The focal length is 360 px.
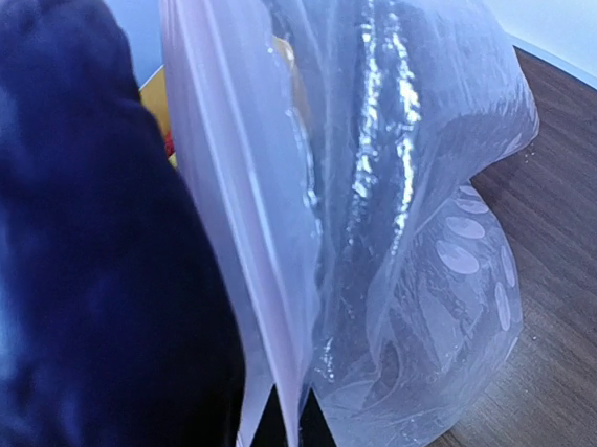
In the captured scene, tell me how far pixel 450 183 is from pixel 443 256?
0.077 metres

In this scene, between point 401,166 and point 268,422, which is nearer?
point 268,422

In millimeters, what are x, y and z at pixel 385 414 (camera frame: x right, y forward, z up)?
(74, 263, -160)

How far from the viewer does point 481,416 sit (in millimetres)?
249

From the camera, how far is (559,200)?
0.287 metres

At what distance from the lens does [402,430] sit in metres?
0.263

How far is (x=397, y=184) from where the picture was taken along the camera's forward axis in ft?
0.987

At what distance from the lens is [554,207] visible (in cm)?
28.7

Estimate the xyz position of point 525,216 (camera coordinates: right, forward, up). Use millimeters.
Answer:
(220, 297, 5)

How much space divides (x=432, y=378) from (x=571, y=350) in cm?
13.2

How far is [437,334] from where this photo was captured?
288 mm

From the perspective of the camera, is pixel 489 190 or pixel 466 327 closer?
pixel 466 327

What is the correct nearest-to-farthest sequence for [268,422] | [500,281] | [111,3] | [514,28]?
[268,422] < [500,281] < [514,28] < [111,3]

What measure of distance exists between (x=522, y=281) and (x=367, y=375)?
0.164 m

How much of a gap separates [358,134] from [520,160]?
0.184m

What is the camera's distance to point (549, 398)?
0.754 ft

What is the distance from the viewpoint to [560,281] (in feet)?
0.861

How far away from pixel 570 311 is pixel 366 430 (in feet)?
0.685

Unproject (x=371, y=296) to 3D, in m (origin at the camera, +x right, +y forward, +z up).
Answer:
(0.059, 0.278, -0.059)

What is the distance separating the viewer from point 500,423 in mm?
239

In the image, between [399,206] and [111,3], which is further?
[111,3]

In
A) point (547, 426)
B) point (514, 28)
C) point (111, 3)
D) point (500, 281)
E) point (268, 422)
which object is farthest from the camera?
point (111, 3)

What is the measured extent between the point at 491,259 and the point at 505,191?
2.75 inches
